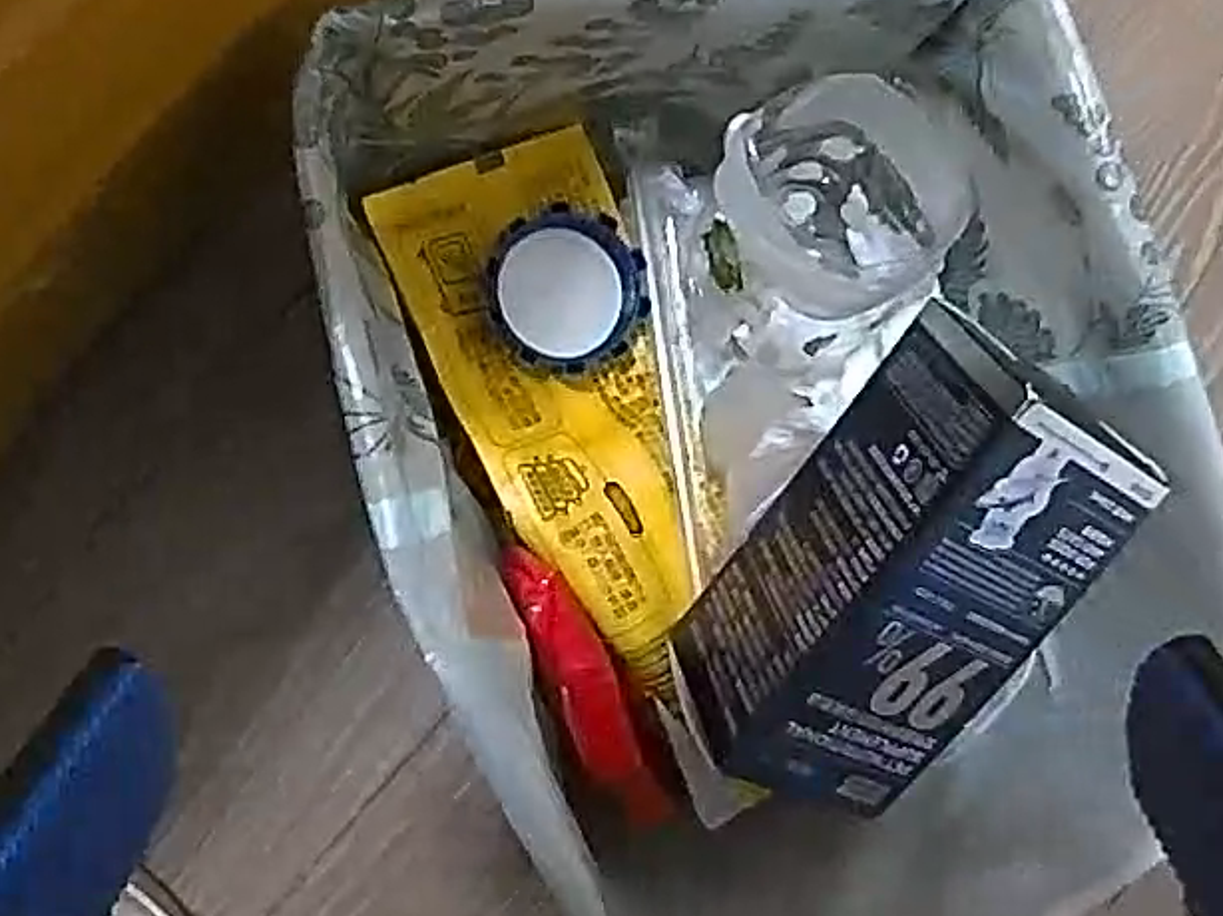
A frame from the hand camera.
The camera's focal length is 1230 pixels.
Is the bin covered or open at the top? The bin is open at the top.
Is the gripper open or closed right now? The gripper is open, with its two fingers wide apart.
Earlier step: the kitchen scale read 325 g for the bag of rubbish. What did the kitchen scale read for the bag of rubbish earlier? The scale read 325 g.
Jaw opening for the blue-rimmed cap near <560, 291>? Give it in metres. 0.044
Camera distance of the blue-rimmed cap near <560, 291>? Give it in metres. 0.348
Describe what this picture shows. A gripper with blue fingers is above a lined bin on a wooden-looking floor, and the bin holds a dark printed box, a yellow packet, a round white cap with a blue edge, something shiny and red, and some clear plastic.
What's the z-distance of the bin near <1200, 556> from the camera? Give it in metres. 0.285
